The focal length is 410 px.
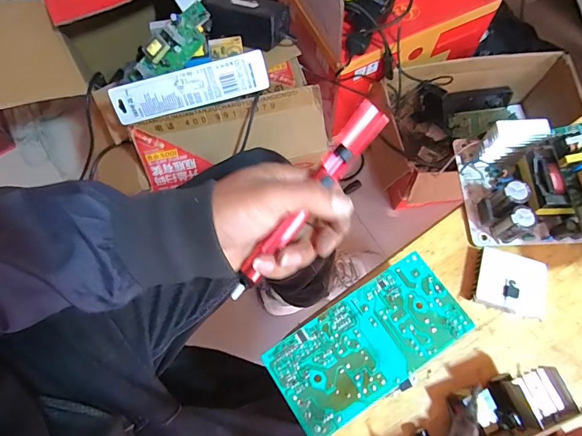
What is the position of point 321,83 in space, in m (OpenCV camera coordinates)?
(0.064, -0.280, 0.864)

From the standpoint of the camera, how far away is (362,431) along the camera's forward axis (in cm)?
32.7

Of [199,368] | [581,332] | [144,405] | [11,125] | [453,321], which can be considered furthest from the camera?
[11,125]

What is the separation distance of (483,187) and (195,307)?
1.022 feet

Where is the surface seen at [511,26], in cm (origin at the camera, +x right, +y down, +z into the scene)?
(59.7, -51.9, 112.5)

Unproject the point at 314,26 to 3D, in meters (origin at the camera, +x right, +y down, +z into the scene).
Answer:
(0.048, -0.391, 0.846)

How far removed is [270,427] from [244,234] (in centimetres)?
38.9

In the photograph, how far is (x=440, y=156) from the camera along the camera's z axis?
0.933 m

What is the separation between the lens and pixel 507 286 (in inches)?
13.58

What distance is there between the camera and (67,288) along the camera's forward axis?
278 mm

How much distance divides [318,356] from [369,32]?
2.126 ft

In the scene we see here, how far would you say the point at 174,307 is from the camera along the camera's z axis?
1.394ft

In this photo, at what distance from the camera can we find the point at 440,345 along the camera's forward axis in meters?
0.308

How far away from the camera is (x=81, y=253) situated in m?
0.277

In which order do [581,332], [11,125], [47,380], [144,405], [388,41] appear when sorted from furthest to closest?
[11,125] → [388,41] → [144,405] → [47,380] → [581,332]

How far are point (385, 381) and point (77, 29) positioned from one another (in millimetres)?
971

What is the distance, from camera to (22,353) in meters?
0.389

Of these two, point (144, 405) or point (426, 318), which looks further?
point (144, 405)

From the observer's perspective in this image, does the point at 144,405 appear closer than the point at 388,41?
Yes

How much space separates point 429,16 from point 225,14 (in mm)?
406

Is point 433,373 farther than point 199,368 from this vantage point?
No

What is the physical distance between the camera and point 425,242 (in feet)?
1.249

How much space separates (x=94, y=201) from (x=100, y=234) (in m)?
0.023
